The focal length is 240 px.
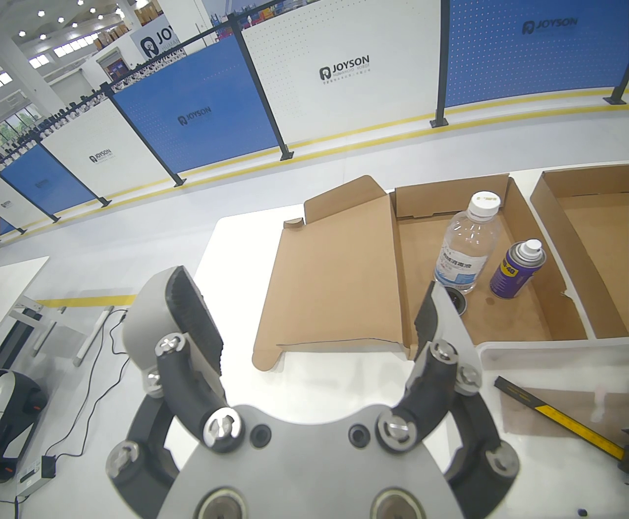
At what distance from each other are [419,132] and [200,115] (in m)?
2.098

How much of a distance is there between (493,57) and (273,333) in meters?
2.565

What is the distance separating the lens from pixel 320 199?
0.524 metres

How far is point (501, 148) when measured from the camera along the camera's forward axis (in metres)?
1.656

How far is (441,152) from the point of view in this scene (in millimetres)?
1815

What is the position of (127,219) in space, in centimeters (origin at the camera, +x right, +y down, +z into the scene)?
(-220.9, -61.1, 275.5)

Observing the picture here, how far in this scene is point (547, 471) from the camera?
240 millimetres

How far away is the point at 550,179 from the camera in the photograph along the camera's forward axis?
0.399 meters

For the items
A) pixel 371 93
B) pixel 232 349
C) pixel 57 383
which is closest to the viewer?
pixel 232 349

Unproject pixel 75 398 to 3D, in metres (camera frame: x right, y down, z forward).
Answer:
(-1.486, 0.816, 1.368)

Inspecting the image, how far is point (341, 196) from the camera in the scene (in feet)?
1.666

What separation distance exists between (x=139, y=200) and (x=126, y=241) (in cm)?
82.3

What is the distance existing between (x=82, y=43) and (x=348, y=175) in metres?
2.801

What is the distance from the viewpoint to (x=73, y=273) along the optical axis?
7.859 feet

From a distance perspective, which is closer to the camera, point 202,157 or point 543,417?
point 543,417

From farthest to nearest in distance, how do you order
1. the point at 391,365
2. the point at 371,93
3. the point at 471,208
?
1. the point at 371,93
2. the point at 391,365
3. the point at 471,208

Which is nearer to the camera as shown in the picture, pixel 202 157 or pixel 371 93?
pixel 371 93

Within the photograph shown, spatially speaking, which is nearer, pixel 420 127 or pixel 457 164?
pixel 457 164

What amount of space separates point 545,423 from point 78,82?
377.2 cm

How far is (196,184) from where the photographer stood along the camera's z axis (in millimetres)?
2726

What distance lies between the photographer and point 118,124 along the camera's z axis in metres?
2.397

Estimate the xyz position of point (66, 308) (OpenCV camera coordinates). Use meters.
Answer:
(-2.252, 0.358, 2.034)

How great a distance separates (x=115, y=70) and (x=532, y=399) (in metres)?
3.393
